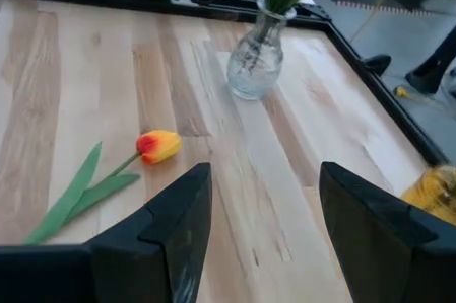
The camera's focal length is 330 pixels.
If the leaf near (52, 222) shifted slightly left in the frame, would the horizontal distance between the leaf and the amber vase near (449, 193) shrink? No.
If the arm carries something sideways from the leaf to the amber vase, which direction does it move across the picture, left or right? Right.
